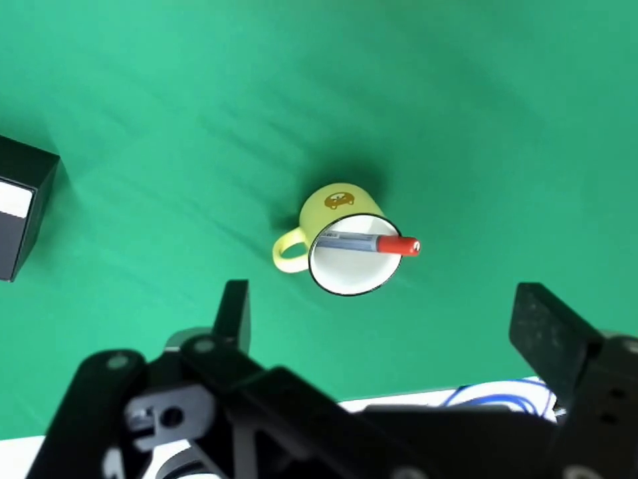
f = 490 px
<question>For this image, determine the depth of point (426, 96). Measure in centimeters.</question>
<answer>around 49 centimeters</answer>
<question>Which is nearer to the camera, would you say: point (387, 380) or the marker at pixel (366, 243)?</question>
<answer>the marker at pixel (366, 243)</answer>
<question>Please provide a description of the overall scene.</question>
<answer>A robotic gripper is positioned above a green surface on which a yellow mug holds a red-tipped pen. A dark box with a white patch is partly visible at the left edge. Blue cable-like strands lie on a white area near the bottom.</answer>
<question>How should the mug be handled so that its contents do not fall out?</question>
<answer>Grip the mug gently by its sides and keep it steady while lifting it.</answer>
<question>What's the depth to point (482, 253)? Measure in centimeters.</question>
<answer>around 62 centimeters</answer>
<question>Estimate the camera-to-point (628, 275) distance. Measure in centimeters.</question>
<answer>around 69 centimeters</answer>
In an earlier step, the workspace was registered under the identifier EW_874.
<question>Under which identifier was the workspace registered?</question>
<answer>EW_874</answer>
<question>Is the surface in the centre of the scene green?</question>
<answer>Yes, it is green.</answer>
